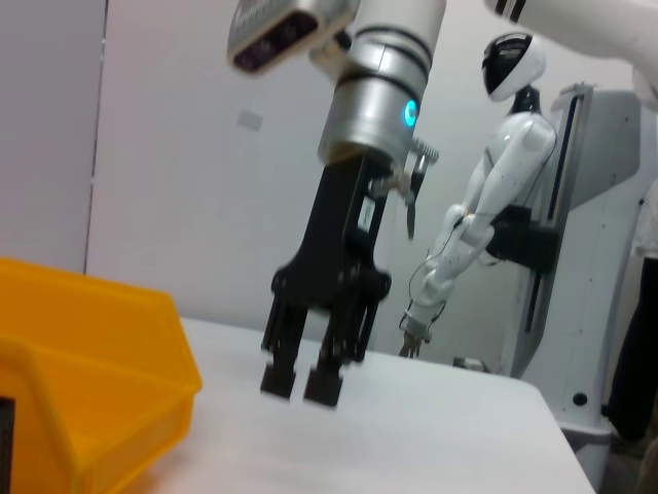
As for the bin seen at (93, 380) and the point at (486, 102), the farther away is the point at (486, 102).
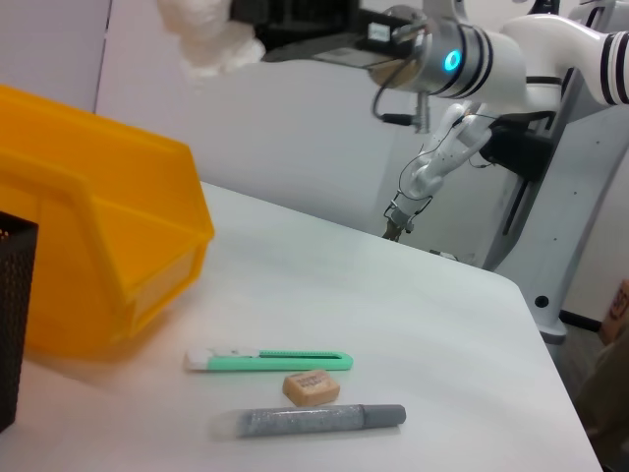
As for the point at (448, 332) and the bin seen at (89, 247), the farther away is the point at (448, 332).
